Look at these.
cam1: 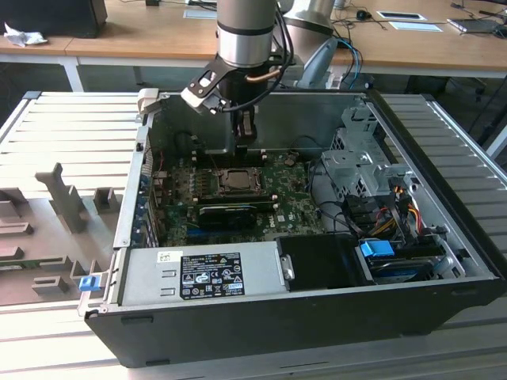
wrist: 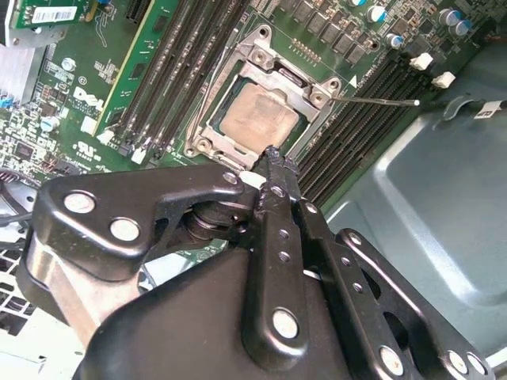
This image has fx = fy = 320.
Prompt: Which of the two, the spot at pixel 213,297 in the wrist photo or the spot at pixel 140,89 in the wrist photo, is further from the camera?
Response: The spot at pixel 140,89 in the wrist photo.

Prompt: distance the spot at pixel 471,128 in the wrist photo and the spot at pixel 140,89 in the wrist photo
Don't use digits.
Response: Twenty centimetres.

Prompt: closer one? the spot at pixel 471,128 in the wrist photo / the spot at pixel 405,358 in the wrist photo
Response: The spot at pixel 405,358 in the wrist photo.

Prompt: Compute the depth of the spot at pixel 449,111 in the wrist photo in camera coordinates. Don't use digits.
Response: Nineteen centimetres.

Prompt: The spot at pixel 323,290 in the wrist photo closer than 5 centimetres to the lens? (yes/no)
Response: No.

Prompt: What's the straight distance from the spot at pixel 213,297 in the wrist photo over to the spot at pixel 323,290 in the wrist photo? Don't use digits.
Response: Three centimetres.

